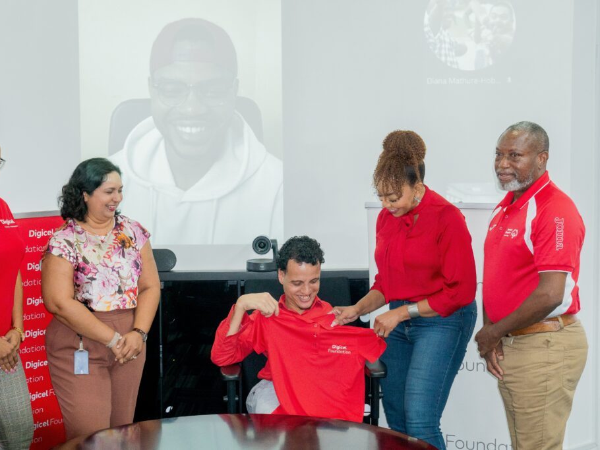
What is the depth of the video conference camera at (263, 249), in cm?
340.8
